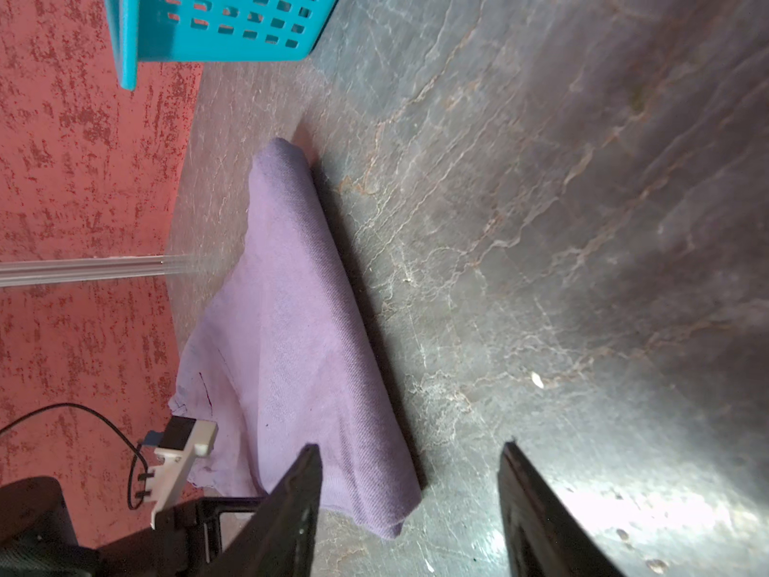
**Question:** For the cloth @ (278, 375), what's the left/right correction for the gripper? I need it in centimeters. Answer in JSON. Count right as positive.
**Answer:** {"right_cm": -10.9}

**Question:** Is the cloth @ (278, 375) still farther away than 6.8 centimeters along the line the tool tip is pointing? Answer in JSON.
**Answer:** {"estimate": true}

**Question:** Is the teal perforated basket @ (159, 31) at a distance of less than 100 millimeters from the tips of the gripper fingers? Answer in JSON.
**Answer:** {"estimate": false}

